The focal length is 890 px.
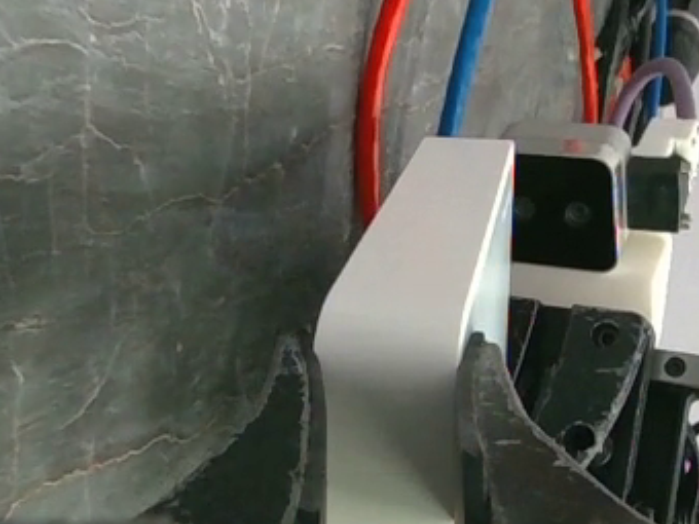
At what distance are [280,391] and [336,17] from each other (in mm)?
117

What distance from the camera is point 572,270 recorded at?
0.276m

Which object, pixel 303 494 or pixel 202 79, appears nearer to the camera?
pixel 303 494

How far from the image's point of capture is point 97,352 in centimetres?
16.1

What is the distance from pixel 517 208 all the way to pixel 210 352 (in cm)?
11.9

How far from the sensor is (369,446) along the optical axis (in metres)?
0.137

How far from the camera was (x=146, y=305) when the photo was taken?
0.171m

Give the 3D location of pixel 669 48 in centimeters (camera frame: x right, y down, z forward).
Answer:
(20.1, -13.5, 54.4)

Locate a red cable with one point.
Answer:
(377, 66)

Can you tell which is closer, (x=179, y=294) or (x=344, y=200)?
(x=179, y=294)

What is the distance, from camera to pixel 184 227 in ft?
0.573

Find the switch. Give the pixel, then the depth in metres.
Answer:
(414, 348), 0.130 metres

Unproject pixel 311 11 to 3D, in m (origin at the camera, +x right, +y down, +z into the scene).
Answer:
(-0.008, -0.055, 0.197)

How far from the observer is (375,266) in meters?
0.145

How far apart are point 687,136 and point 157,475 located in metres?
0.191

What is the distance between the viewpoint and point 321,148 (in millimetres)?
217

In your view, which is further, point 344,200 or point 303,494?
point 344,200

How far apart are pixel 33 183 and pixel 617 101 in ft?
1.246

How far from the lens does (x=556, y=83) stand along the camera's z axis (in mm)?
410
